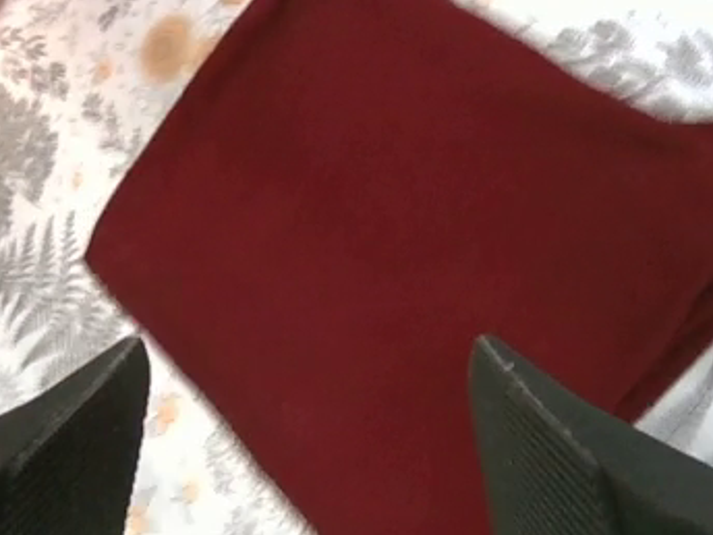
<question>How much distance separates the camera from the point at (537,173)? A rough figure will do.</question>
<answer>12 inches</answer>
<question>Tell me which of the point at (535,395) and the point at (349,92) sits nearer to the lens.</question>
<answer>The point at (535,395)</answer>
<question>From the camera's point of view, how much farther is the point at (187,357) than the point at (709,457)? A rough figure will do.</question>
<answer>5 inches</answer>
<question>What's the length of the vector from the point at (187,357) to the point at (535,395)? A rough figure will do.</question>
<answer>12 inches</answer>
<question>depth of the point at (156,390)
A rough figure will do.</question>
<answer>16 inches</answer>
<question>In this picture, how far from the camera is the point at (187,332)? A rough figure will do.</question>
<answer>16 inches</answer>
